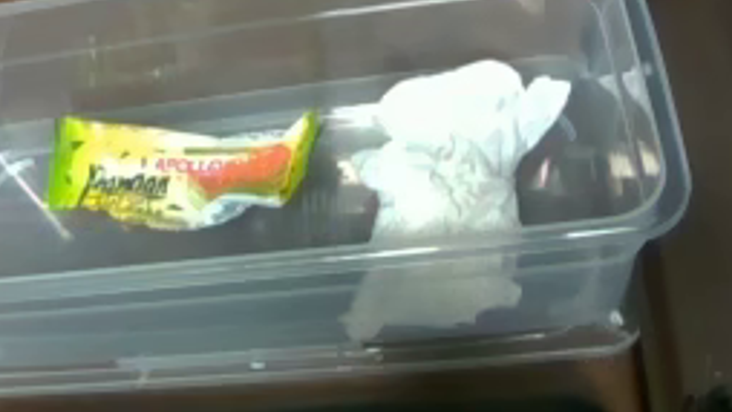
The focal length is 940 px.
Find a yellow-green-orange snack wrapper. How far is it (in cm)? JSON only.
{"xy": [171, 180], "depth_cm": 42.1}
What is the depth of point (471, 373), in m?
0.361
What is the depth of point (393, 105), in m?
0.401
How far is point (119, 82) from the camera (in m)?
0.437
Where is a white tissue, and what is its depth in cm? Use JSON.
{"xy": [465, 119], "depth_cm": 38.8}
